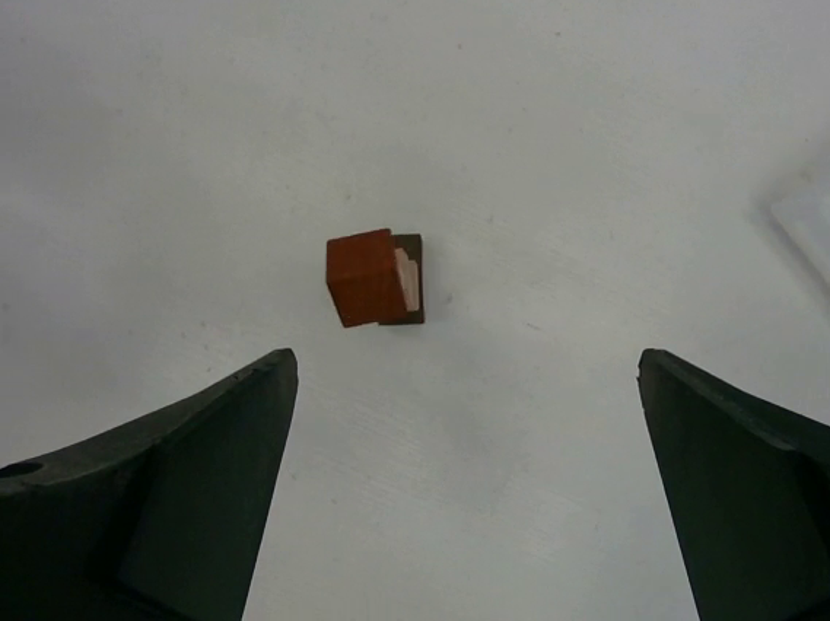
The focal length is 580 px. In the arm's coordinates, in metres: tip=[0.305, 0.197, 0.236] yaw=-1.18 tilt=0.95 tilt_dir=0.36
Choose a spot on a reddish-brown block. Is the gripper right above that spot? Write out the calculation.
Reddish-brown block: at (362, 279)
Spot straight below the gripper: (458, 332)
Error right in the picture: about -0.045 m
Error up in the picture: about 0.026 m
Picture right, in the arm's axes = (cos(yaw), sin(yaw)) = (cos(-1.18), sin(-1.18)) = (0.381, -0.925)
Picture up, in the arm's axes = (-sin(yaw), cos(yaw)) = (0.925, 0.381)
Move = error right * picture right + error up * picture up = -0.045 * (0.381, -0.925) + 0.026 * (0.925, 0.381) = (0.007, 0.052) m
Goal = tip + move = (0.305, 0.197) + (0.007, 0.052) = (0.312, 0.249) m
Length of the move = sqrt(0.007^2 + 0.052^2) = 0.052 m
Lined up (within 0.02 m)? 0.052 >= 0.02, so no
